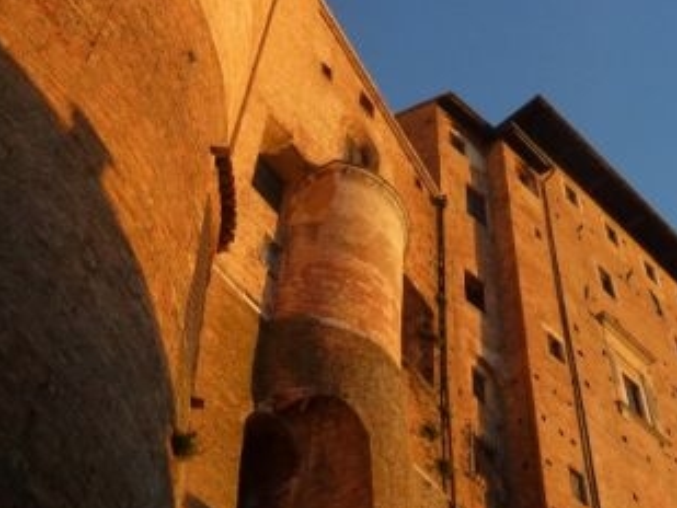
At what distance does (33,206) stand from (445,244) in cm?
1090

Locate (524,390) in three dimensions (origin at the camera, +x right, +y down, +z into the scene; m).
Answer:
(2.34, 1.72, 15.78)

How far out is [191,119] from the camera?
29.0 feet

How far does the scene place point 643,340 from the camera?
67.2ft

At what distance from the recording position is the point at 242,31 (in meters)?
10.7

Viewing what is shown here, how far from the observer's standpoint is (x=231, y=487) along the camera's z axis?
10.0 meters

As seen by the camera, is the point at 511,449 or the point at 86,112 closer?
the point at 86,112

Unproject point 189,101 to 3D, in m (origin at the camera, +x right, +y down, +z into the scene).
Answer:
(-1.04, -1.07, 8.86)

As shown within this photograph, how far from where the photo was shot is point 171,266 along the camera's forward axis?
7.94 metres

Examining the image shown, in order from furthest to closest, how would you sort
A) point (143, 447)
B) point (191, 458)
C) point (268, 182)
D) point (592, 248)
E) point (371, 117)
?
point (592, 248), point (371, 117), point (268, 182), point (191, 458), point (143, 447)

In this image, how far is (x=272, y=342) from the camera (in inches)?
456

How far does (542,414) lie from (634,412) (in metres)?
3.19

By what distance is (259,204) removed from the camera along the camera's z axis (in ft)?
42.9

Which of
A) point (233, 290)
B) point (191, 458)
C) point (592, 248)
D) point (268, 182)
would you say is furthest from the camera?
point (592, 248)

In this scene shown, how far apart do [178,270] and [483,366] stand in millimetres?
8491

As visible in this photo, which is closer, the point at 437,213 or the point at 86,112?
the point at 86,112

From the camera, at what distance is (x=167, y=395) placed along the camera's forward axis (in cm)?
732

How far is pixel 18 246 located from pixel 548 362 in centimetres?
1149

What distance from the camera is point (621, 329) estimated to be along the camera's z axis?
65.2 feet

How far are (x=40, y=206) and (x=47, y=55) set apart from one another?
122 centimetres

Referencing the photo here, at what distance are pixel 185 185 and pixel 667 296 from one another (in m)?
16.6

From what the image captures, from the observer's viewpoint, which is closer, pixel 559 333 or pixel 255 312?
pixel 255 312

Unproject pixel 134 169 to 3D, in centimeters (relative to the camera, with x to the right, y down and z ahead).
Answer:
(-123, -52, 773)
